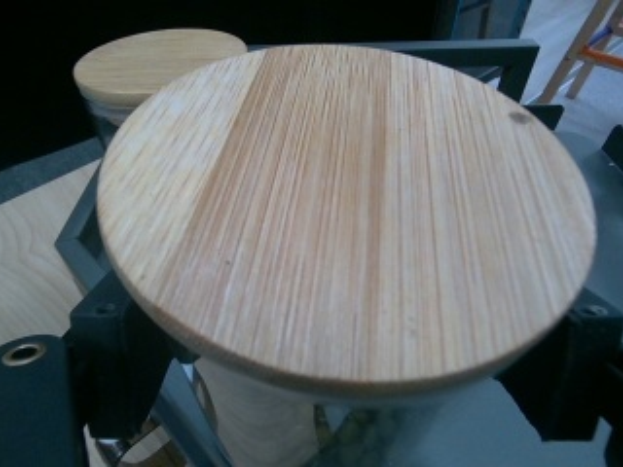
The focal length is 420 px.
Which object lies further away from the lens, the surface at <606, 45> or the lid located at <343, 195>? The surface at <606, 45>
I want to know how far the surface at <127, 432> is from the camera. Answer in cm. About 7.2 cm
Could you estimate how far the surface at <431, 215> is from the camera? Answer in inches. About 2.5 in
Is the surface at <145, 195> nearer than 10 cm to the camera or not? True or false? True
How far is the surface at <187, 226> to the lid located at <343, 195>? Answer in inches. About 0.9 in
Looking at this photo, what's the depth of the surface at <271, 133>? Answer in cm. About 7.3 cm
